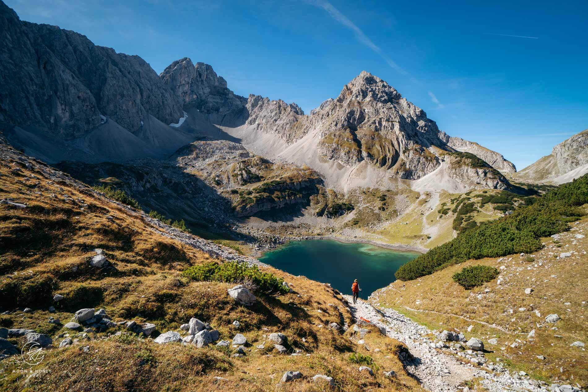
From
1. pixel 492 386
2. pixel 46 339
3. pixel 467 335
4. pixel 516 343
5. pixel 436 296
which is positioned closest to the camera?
pixel 46 339

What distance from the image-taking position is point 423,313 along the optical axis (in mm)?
23812

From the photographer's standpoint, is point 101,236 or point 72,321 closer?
point 72,321

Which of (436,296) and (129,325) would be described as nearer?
(129,325)

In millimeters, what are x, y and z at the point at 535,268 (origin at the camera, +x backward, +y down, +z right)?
(-20094, 6382, 21198)

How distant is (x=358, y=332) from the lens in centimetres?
1717

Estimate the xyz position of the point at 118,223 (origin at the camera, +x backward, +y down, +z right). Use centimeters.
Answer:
(-1845, 222, -1413)

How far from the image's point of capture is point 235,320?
39.2ft

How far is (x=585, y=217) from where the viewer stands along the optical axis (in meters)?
23.4

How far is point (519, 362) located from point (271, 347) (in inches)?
604

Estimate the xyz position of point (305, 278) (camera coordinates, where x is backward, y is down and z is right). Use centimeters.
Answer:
(-3353, 1210, 174)

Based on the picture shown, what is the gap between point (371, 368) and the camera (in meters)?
11.4

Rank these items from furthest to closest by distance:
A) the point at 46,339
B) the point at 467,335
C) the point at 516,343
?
the point at 467,335 > the point at 516,343 > the point at 46,339

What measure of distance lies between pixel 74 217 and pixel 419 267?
127 ft

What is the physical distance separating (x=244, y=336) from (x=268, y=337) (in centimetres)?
130

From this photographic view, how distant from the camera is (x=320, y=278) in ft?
225

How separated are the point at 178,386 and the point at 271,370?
356 centimetres

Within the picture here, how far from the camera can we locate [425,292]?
27562 millimetres

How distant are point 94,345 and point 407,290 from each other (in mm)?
33736

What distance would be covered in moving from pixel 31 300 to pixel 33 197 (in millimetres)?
10297

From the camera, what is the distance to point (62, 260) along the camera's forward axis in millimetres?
11984

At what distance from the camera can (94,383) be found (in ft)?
20.0

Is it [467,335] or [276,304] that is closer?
[276,304]
